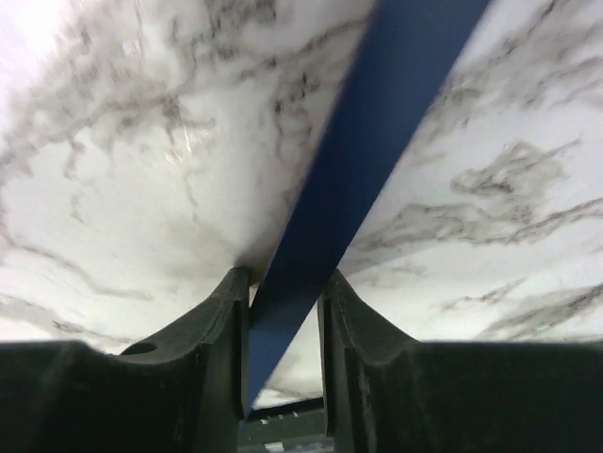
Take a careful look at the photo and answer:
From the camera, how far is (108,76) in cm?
9.7

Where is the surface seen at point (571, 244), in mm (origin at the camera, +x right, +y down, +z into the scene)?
(100, 6, 137)

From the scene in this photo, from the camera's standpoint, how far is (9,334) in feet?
0.609

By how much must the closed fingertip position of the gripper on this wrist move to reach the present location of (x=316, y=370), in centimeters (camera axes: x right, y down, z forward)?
(1.3, 5.9, 5.7)

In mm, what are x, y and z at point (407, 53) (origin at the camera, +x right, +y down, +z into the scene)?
(25, -42, 88)

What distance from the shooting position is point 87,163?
0.116 m

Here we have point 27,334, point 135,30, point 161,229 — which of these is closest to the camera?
point 135,30

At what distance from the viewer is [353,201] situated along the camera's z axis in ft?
0.372

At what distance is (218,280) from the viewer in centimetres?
15.4

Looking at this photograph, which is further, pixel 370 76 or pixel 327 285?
pixel 327 285

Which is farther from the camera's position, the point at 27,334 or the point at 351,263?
the point at 27,334

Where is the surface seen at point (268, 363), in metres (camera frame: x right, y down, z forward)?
(-0.016, 0.059, 0.161)

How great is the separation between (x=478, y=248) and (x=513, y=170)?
35 millimetres

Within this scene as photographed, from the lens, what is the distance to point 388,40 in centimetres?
8.7

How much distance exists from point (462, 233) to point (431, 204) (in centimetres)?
2.0

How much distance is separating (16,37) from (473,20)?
0.110 metres

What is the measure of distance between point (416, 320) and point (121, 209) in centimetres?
13.3

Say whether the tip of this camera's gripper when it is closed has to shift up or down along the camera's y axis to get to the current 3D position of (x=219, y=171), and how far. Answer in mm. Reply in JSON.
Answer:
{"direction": "up", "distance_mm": 38}

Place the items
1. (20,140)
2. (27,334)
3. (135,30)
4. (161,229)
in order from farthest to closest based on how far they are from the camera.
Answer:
(27,334) → (161,229) → (20,140) → (135,30)

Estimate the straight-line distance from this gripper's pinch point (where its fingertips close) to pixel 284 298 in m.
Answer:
0.014

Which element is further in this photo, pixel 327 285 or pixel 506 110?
pixel 327 285

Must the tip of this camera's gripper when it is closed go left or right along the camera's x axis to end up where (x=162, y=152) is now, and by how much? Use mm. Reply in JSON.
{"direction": "left", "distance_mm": 37}

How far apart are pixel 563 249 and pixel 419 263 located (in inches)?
2.12

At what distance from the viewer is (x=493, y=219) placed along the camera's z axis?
0.129m

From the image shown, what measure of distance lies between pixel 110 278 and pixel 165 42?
10.3 cm

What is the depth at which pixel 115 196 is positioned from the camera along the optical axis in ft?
0.408

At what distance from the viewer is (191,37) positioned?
90 mm
